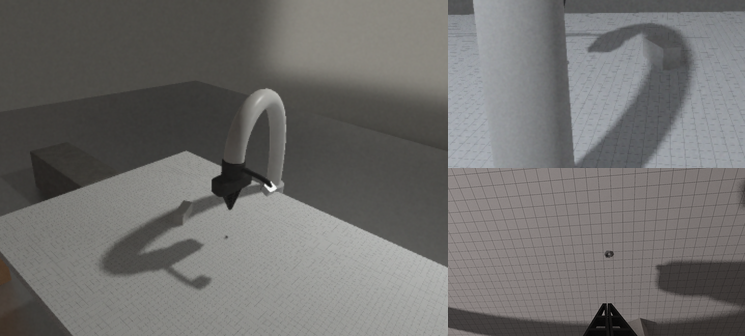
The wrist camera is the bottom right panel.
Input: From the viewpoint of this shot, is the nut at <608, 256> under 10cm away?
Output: no
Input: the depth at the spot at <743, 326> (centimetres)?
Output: approximately 31.1cm
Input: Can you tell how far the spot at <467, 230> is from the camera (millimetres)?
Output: approximately 237mm
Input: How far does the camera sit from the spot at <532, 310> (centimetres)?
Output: approximately 30.9cm
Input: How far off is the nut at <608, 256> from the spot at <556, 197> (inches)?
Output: approximately 4.3in
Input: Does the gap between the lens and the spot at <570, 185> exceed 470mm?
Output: no
